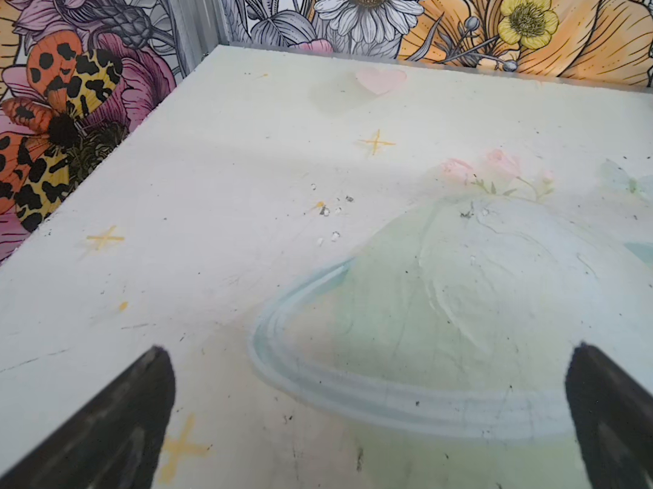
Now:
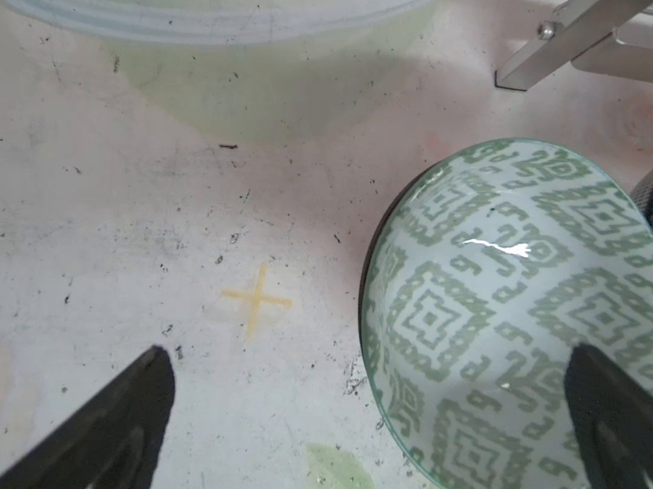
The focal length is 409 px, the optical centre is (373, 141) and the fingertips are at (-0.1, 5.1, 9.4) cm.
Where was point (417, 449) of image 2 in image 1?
out of view
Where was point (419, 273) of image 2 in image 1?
out of view
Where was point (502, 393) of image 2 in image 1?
out of view
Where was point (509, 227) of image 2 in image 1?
out of view
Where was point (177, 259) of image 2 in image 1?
out of view
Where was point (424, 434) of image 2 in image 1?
out of view
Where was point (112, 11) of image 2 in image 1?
[358, 385]
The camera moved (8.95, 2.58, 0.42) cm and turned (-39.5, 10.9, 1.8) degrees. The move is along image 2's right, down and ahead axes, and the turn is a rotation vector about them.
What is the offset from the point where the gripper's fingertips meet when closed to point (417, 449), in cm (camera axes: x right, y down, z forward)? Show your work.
Match in image 1: out of view, so can't triangulate
Depth by eye ≈ 13.5 cm
Right of the camera ≈ 1.5 cm
Down from the camera ≈ 9.6 cm
Offset = (right, down, depth) - fingertips = (1.5, 9.6, 13.5) - (-0.1, 5.1, 9.4) = (1.6, 4.5, 4.1) cm
Would closing now pinch that exact spot? no
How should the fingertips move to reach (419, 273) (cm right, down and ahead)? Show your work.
Match in image 1: out of view, so can't triangulate
Depth by eye ≈ 19.2 cm
Right of the camera ≈ 2.2 cm
Down from the camera ≈ 5.8 cm
Offset = (right, down, depth) - fingertips = (2.2, 5.8, 19.2) - (-0.1, 5.1, 9.4) = (2.3, 0.7, 9.8) cm
Would closing now pinch that exact spot? no
